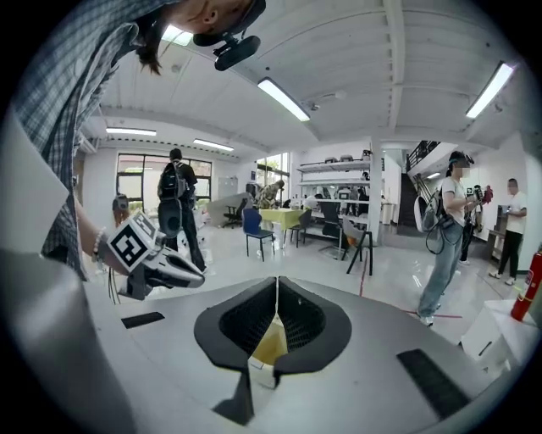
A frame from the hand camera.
Q: How far from the camera would you say point (366,249) is? Tell me briefly.
A: In this image, the depth of point (366,249) is roughly 2.37 m.
Q: What's the range from the camera to point (215,250)? Tell me briefly.
A: Looking through the camera, point (215,250) is about 2.34 m away.
Q: distance from point (233,112) to point (245,236)? Tell me briefly.
A: The distance from point (233,112) to point (245,236) is 2.98 m.
Q: How far is it from point (373,125) over to point (366,249)? Tell me briefly.
A: A string stretched from point (373,125) to point (366,249) would measure 2.88 m.
Q: the camera and point (373,125) less than 1 m apart?
A: No
Q: how far is it point (373,251) to point (215,250)
Tell me briefly.
A: Measured point to point, point (373,251) and point (215,250) are 3.20 m apart.
Q: Which is at less depth: point (373,251) or point (245,236)? Tell me briefly.
A: Of point (373,251) and point (245,236), the one in front from the camera's view is point (373,251).
Q: Compute the depth of point (233,112) in camera coordinates. Tell me briefly.
A: Point (233,112) lies at roughly 2.24 m from the camera.
